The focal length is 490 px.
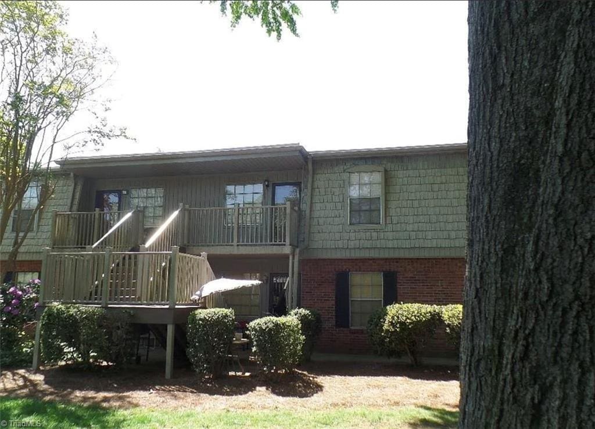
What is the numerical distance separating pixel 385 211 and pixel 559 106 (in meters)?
10.6

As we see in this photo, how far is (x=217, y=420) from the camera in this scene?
19.4ft

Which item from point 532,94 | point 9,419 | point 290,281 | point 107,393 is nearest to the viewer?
point 532,94

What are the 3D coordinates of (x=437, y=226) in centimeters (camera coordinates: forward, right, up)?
(1223, 349, -30)

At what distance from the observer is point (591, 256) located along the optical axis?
1922 mm

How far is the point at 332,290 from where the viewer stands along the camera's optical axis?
12.8 metres

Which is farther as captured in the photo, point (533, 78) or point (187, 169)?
point (187, 169)

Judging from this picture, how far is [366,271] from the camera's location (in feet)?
41.9

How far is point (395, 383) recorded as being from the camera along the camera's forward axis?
859 centimetres

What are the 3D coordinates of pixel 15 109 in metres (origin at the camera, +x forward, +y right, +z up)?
(10.70, -6.13, 2.29)

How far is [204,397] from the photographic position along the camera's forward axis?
7285mm

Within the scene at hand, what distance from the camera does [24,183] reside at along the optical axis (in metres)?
11.5

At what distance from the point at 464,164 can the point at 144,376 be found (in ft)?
29.0

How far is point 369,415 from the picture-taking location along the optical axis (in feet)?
20.2

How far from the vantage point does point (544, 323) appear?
6.46 ft

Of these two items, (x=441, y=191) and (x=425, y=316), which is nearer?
(x=425, y=316)

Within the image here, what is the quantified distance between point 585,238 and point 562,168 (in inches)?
11.9

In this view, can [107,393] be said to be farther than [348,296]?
No

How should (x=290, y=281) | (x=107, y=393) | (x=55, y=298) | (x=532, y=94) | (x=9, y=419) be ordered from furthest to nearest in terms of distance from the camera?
(x=290, y=281) > (x=55, y=298) > (x=107, y=393) > (x=9, y=419) > (x=532, y=94)

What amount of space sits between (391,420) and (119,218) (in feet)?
32.1

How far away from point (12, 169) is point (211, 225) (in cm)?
481

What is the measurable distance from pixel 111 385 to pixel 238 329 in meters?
4.94

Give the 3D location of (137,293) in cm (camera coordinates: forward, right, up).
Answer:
(927, -302, -149)
